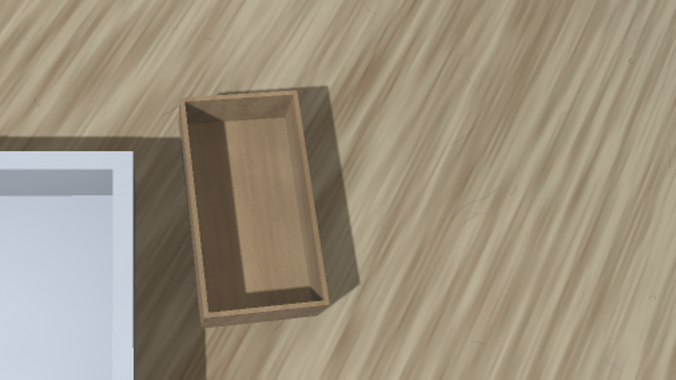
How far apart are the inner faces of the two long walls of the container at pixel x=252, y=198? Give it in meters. 0.037
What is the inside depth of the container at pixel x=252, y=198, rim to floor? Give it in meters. 0.019
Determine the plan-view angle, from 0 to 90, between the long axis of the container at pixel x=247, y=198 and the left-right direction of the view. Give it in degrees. 81
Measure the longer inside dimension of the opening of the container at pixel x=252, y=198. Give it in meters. 0.071
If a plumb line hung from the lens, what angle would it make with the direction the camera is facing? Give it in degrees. 23
